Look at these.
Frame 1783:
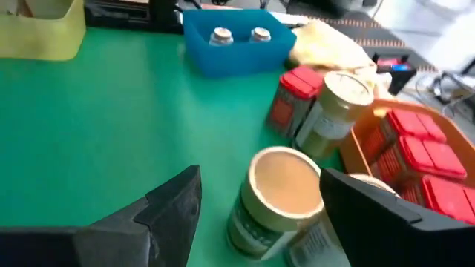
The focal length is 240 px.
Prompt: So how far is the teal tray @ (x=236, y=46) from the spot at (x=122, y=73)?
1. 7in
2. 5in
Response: 1. 7in

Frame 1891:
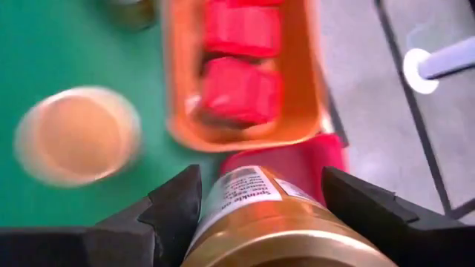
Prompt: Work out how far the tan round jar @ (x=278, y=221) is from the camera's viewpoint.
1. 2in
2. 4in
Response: 1. 2in

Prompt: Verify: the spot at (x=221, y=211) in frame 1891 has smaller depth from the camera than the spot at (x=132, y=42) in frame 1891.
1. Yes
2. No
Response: 1. Yes

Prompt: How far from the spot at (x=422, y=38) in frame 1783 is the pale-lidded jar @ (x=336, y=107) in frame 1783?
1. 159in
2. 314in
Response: 1. 159in

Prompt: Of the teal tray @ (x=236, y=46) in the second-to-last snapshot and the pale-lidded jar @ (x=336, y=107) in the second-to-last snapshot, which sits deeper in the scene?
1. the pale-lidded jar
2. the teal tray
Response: 2. the teal tray

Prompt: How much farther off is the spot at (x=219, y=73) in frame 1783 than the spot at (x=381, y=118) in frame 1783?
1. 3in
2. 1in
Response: 1. 3in

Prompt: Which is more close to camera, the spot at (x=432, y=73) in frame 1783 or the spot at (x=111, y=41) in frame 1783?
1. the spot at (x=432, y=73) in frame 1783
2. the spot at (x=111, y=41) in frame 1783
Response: 2. the spot at (x=111, y=41) in frame 1783

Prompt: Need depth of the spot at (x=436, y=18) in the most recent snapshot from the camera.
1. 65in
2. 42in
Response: 1. 65in

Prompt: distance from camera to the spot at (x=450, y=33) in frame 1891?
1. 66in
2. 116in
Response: 1. 66in

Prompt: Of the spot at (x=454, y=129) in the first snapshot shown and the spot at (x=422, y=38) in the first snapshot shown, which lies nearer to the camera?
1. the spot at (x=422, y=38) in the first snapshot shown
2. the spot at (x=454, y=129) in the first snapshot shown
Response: 2. the spot at (x=454, y=129) in the first snapshot shown

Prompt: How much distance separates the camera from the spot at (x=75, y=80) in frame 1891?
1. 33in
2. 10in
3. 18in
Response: 2. 10in

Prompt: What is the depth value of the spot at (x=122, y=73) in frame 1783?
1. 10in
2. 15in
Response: 2. 15in

